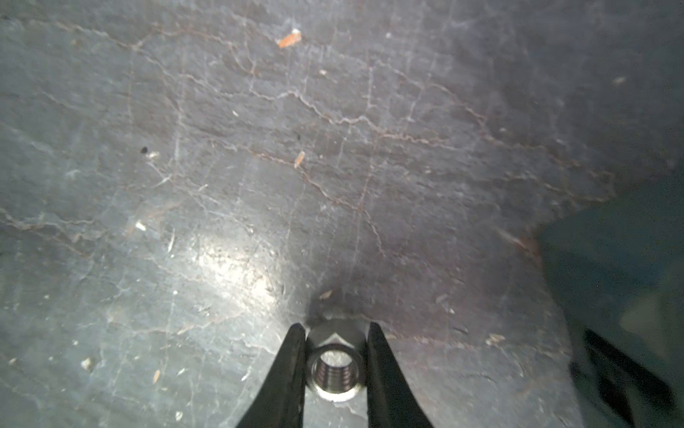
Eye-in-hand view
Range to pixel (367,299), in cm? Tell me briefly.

10.2 centimetres, roughly.

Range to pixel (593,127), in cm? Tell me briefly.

9.0 centimetres, roughly.

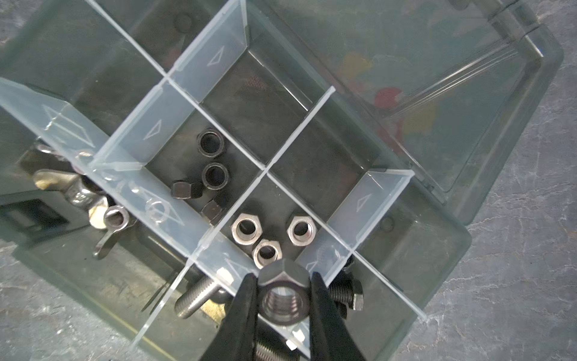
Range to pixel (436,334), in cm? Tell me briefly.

20.5 centimetres, roughly.

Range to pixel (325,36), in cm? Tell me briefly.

17.7 centimetres, roughly.

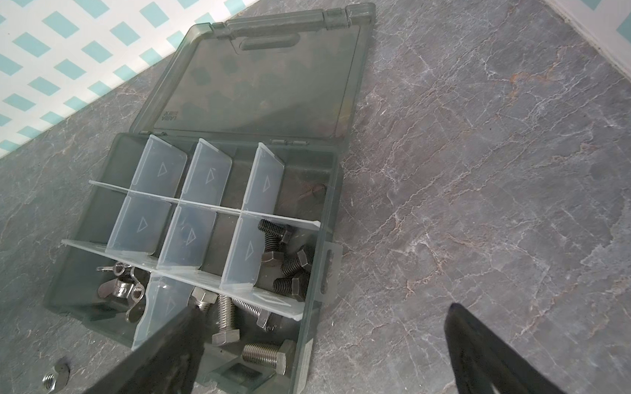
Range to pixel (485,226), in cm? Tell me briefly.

21.2 centimetres, roughly.

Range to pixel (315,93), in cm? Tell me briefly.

30.2 centimetres, roughly.

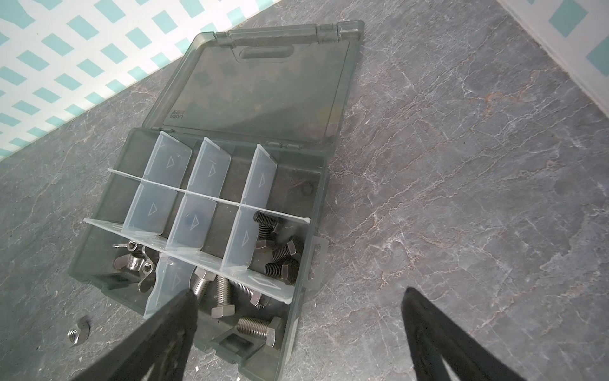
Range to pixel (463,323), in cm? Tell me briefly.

18.6 centimetres, roughly.

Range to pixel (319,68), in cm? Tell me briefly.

30.5 centimetres, roughly.

